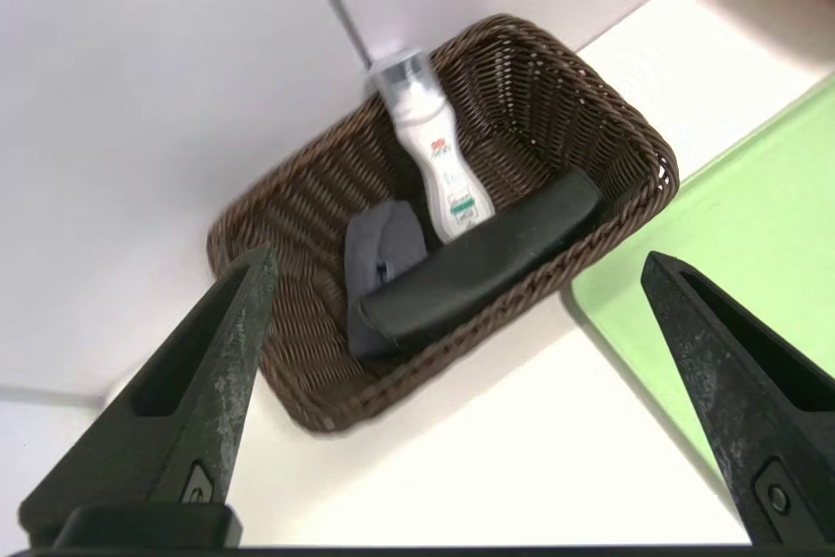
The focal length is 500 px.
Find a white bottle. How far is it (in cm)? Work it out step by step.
Pixel: (440, 158)
Edges: (409, 153), (456, 133)
Size in pixels = sqrt((456 - 409)**2 + (153 - 133)**2) = 51 px
Actual size ~ 3.7 cm
Depth = focal length * actual size / size in pixels = 500 * 3.7 / 51 = 36.3 cm
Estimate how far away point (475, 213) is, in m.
0.38
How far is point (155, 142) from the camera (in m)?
0.32
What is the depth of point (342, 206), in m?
0.43
